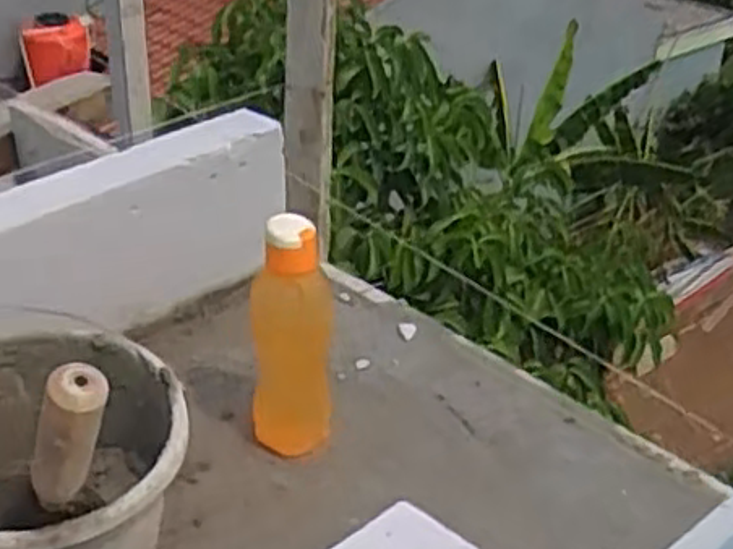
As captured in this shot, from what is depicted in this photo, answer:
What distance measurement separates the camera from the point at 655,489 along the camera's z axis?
98.2cm

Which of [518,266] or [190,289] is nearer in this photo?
[190,289]

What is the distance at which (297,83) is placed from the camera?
1311 millimetres

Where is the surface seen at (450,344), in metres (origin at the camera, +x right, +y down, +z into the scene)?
(0.098, 0.082, 1.178)

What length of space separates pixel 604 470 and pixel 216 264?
1.647 feet

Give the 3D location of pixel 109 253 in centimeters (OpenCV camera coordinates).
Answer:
(-28.5, -2.3, 112.2)

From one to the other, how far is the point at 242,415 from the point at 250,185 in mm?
275

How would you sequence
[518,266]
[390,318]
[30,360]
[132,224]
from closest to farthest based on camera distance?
[30,360] < [132,224] < [390,318] < [518,266]

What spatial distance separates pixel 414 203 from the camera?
9.542 ft

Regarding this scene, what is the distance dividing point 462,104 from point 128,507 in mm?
2196

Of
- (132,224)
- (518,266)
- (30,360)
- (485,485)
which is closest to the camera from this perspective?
(30,360)

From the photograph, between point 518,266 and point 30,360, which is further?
point 518,266

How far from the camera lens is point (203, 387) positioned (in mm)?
1119

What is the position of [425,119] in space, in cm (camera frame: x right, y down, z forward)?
(16.0, -42.0, 272.4)

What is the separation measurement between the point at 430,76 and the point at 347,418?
1700 mm

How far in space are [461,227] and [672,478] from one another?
5.673 feet

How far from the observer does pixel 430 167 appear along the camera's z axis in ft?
9.286

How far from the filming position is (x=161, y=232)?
44.57 inches

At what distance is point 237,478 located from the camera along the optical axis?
3.256 ft

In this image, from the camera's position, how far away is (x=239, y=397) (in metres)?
1.073

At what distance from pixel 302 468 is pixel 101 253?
13.07 inches

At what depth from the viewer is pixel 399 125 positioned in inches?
106.02

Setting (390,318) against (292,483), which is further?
(390,318)
